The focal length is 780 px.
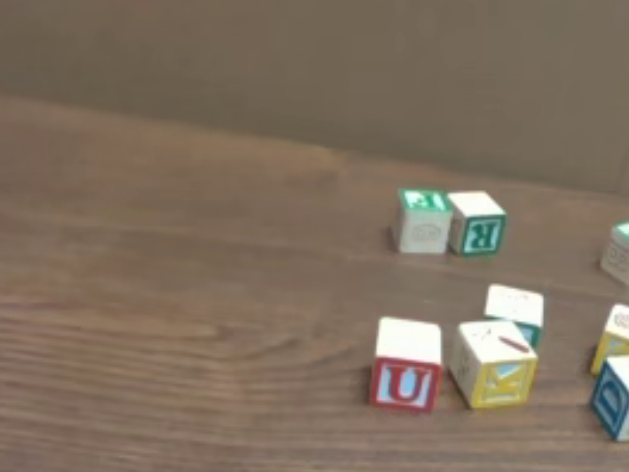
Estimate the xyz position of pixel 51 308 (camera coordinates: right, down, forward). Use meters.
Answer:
(-0.126, 0.036, 0.411)

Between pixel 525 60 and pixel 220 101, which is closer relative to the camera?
pixel 525 60

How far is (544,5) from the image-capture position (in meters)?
0.550

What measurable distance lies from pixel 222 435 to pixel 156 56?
1.254 ft

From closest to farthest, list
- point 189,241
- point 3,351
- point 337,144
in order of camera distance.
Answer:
point 3,351, point 189,241, point 337,144

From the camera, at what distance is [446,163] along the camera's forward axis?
624 mm

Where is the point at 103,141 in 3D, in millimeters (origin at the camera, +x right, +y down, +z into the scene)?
(-144, -66, 590)

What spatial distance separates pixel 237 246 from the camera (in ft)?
1.564

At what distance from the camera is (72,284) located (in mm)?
429

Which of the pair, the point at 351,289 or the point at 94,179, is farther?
the point at 94,179

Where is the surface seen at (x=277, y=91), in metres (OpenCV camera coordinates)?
(-0.025, -0.112, 0.629)

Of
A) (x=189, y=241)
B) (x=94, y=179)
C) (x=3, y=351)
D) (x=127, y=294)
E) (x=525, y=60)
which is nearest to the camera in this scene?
(x=3, y=351)

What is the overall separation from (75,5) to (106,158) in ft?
0.467

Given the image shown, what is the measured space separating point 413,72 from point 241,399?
1.076 feet

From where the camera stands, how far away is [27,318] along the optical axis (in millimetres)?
402

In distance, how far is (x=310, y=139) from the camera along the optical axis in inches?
25.28

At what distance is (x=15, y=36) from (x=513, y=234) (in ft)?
1.360

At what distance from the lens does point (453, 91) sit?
1.955 ft

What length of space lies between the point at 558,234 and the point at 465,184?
91 millimetres

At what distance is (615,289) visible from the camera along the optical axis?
46.9 cm

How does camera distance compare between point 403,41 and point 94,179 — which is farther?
point 403,41

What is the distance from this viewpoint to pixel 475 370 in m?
0.354

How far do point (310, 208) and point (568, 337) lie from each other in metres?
0.196
